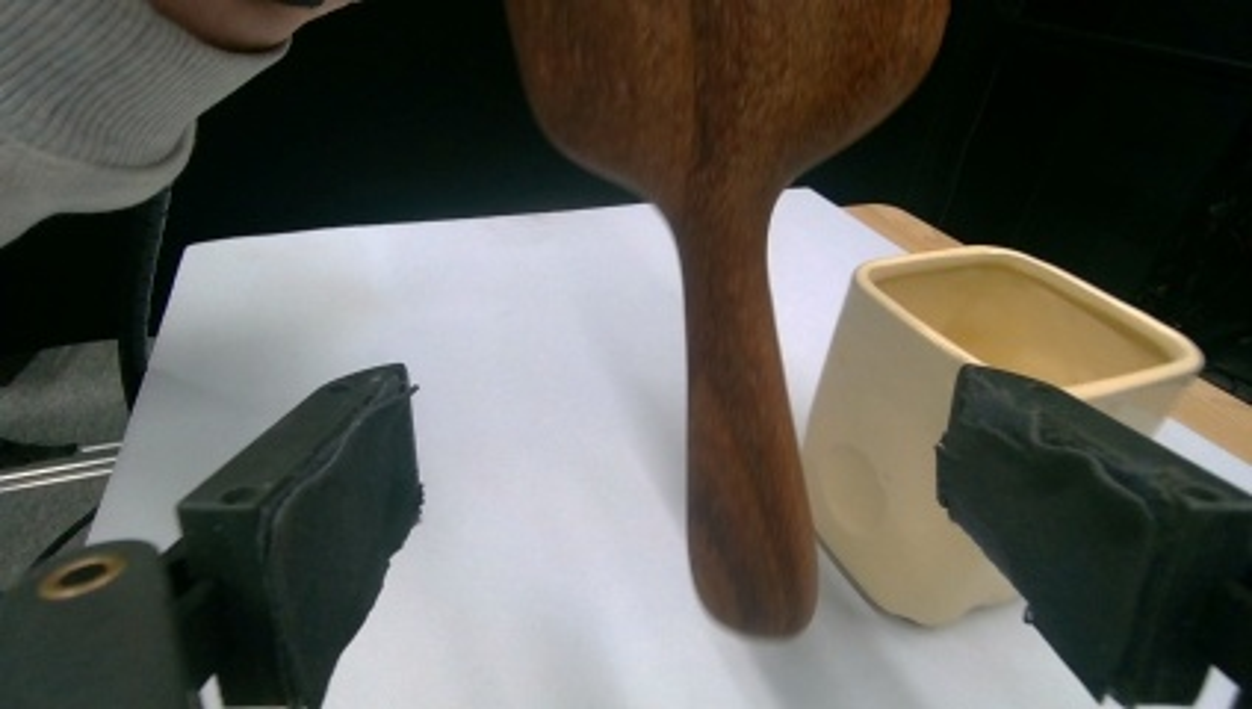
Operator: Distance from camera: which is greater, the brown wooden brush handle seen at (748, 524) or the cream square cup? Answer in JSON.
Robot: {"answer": "cream square cup"}
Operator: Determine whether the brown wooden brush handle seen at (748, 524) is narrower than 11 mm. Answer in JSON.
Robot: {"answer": false}
